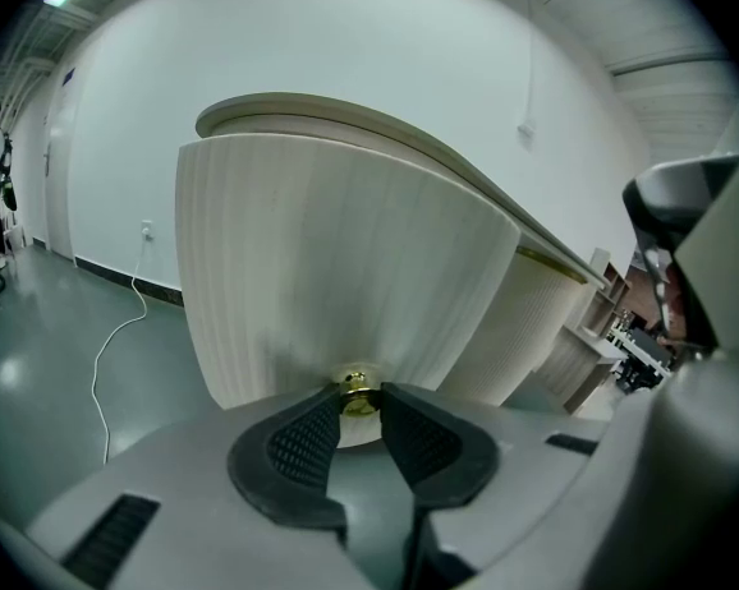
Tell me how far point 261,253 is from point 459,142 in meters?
0.926

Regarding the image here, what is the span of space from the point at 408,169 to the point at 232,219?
0.088 meters

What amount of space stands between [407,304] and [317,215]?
0.218ft

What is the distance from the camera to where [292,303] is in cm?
9.7

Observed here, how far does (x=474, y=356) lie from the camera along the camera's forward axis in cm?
66.4

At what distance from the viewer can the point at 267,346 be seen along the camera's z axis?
0.103m

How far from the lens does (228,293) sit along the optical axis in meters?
0.093

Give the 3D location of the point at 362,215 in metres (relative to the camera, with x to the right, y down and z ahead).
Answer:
(-0.003, -0.038, 0.086)

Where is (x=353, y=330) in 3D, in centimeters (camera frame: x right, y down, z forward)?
(-0.9, 2.0, 10.5)

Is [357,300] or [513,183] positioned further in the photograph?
[513,183]

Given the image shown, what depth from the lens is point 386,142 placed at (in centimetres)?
13.8

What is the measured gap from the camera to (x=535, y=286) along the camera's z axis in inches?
19.49

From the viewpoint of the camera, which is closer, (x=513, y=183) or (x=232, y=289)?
(x=232, y=289)

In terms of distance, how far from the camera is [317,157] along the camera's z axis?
7.2 cm

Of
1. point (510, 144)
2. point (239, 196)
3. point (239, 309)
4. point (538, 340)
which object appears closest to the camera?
point (239, 196)

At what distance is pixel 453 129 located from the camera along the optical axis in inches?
23.94

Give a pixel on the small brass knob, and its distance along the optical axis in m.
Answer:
(357, 391), 0.102 m

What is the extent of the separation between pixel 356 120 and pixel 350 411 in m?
0.204
